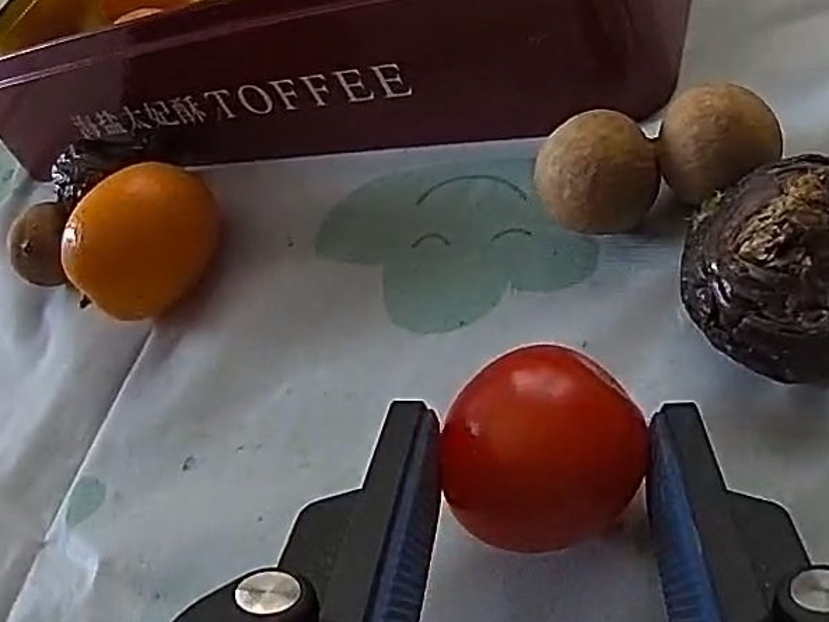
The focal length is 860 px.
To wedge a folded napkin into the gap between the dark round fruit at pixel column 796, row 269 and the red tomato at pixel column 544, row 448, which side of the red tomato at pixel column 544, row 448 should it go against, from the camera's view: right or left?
Right
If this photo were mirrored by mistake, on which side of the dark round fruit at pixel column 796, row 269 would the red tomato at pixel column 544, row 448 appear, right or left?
Right
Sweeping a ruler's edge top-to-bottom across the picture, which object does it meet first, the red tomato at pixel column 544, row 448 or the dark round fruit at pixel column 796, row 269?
The dark round fruit
